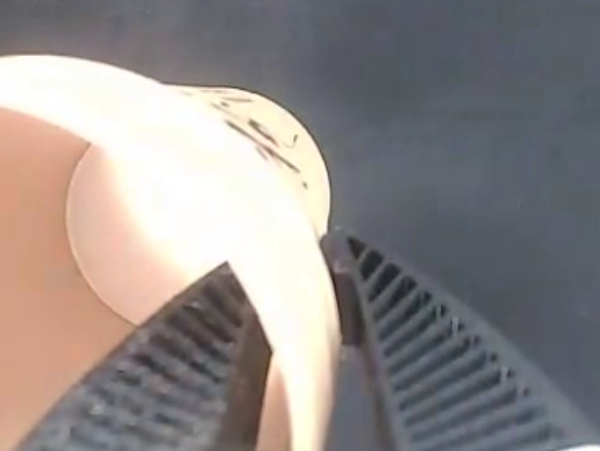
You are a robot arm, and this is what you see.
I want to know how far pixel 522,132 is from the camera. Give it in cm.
28.4
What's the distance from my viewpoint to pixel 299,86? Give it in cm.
27.8
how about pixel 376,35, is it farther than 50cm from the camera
no
